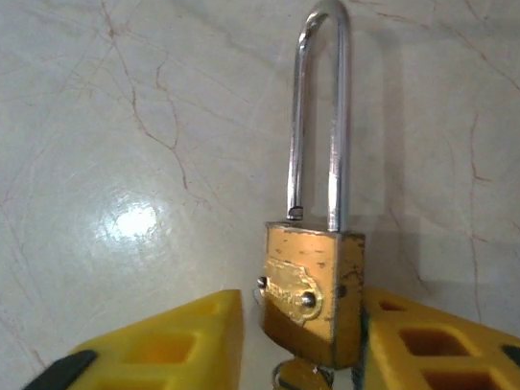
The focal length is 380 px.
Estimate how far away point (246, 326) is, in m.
0.100
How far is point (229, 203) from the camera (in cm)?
10.3
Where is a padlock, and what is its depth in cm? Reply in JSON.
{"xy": [312, 283], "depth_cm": 7.9}
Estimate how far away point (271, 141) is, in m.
0.102
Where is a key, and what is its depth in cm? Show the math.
Position in the image: (297, 381)
Edge pixels: (272, 377), (333, 377)
Span in pixels = 333 - 272 = 61 px
Actual span ≈ 1.4 cm
Distance from the camera = focal length · actual span / span in pixels = 380 · 1.4 / 61 = 8.7 cm
